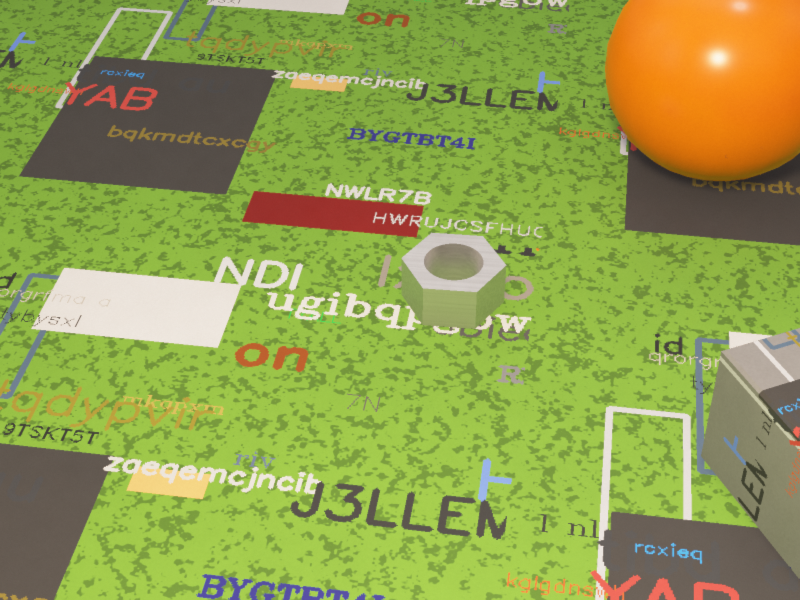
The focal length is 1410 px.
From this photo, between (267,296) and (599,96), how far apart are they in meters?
0.15

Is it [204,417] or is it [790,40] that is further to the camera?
[790,40]

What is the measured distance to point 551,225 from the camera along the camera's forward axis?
1.421ft

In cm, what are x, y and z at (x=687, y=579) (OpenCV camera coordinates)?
(6.7, 6.5, 32.7)

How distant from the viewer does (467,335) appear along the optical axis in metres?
0.39

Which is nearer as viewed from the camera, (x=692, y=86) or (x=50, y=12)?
(x=692, y=86)

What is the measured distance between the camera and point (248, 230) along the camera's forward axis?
0.43 meters

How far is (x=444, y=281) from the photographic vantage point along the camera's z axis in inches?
15.36

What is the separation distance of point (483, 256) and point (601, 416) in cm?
6.0

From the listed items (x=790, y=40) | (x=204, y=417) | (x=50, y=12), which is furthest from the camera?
(x=50, y=12)

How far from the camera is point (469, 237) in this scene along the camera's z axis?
0.41m

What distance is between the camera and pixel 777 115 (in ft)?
1.35

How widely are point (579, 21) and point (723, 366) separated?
232mm

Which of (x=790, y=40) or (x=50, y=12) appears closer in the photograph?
(x=790, y=40)

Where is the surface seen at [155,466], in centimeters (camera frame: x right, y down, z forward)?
(-6.1, 4.2, 35.5)

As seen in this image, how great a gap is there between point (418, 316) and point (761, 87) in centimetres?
11.9

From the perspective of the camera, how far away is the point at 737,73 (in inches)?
16.00

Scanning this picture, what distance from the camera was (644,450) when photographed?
14.13 inches

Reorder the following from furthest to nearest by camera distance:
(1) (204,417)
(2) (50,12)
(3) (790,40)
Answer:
1. (2) (50,12)
2. (3) (790,40)
3. (1) (204,417)

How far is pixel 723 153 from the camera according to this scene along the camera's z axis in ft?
1.38

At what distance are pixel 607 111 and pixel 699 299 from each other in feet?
0.34

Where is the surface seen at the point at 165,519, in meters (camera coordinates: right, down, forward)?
(-0.057, 0.053, 0.341)

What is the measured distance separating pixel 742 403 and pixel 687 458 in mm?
32
